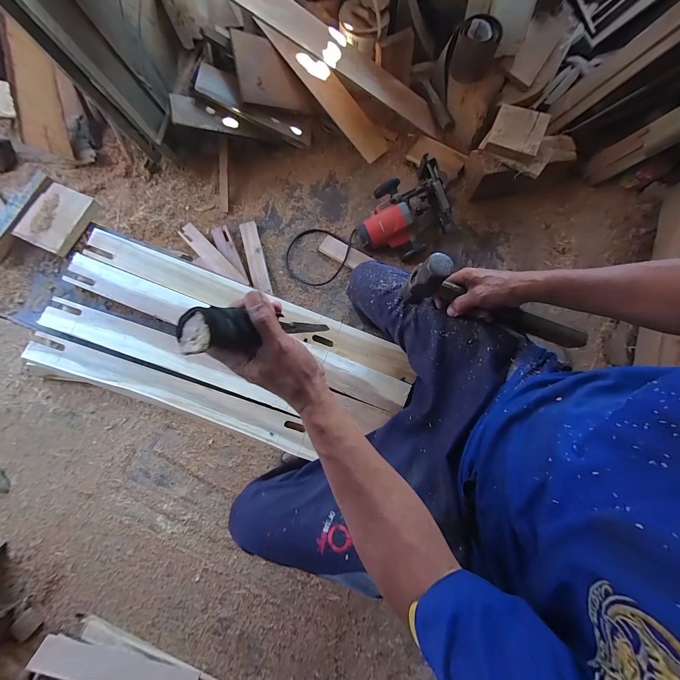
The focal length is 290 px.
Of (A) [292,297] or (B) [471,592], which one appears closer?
(B) [471,592]

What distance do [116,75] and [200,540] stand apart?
1487 mm

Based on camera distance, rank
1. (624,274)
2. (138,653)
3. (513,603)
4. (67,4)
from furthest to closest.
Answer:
1. (138,653)
2. (67,4)
3. (624,274)
4. (513,603)

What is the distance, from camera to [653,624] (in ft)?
0.519

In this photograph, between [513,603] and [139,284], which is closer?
[513,603]

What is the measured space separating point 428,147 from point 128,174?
1240mm

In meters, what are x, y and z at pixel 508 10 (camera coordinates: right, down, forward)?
(0.649, -1.272, 1.130)

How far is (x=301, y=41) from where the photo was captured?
92.7 centimetres

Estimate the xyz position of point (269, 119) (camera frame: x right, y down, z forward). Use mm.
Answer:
(-272, -846, 1123)

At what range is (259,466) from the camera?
0.992 meters

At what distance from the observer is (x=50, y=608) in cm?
94.4

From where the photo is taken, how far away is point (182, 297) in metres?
0.580

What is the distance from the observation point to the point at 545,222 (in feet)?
3.848

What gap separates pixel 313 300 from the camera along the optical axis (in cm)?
110.4

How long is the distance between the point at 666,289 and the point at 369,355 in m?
0.396

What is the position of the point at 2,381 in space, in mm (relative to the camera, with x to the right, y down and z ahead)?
(-1242, 152, 1078)

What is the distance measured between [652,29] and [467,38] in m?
0.552

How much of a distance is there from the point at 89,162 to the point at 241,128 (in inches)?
25.91

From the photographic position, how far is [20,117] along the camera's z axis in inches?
43.70

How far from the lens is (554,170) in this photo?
1148mm

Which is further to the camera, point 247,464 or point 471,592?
point 247,464

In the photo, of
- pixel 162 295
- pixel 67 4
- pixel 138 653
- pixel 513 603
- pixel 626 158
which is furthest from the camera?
pixel 626 158

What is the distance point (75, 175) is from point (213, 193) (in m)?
0.606
